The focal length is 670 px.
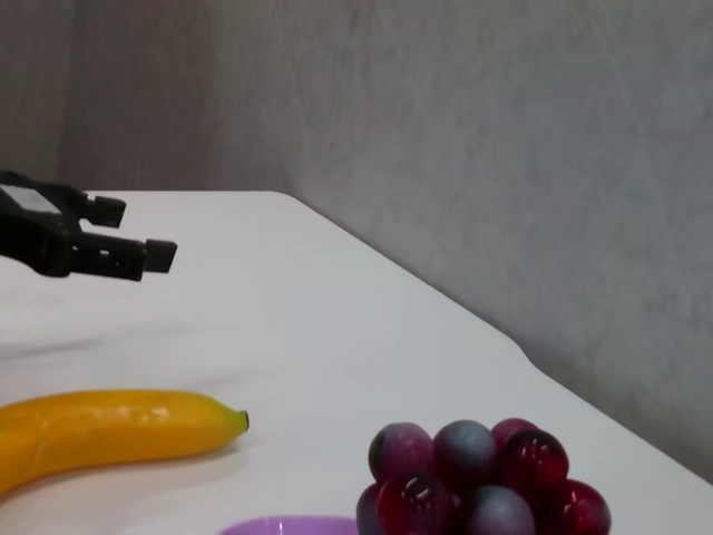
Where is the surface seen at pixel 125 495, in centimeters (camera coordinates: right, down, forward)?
(-12.6, 12.0, 36.0)

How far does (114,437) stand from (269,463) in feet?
0.309

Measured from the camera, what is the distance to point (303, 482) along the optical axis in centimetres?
40.6

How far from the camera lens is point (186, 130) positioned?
1.079 metres

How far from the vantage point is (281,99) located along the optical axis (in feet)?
2.958

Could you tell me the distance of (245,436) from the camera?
1.410ft

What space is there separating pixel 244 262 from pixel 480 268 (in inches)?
9.57

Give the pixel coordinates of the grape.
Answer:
(474, 492)

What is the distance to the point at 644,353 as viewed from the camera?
59.3 cm

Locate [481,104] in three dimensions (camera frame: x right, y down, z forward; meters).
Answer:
(0.118, -0.165, 0.677)

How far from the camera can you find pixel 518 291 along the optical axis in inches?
26.54

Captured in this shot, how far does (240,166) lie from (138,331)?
52.2 centimetres

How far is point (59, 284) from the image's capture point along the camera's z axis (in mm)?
535

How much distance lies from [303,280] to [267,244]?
0.083 m

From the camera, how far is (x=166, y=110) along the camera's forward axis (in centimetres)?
111.4

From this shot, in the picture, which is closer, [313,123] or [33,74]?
[313,123]

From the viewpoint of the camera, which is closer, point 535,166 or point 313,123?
point 535,166

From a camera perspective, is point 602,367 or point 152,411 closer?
point 152,411
